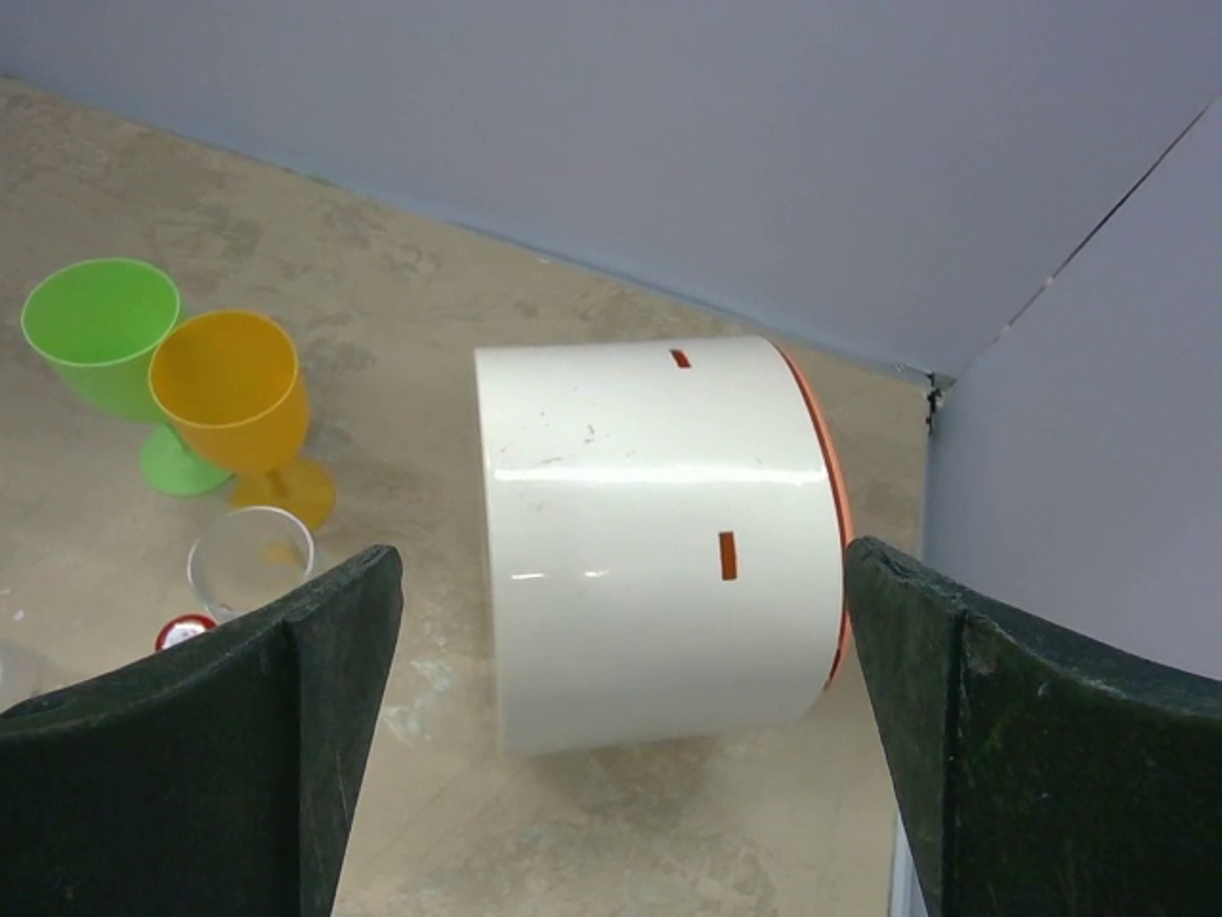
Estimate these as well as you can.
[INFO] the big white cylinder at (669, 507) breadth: 0.168 meters
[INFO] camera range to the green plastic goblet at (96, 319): 0.473 meters
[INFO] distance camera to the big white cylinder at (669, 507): 0.346 meters
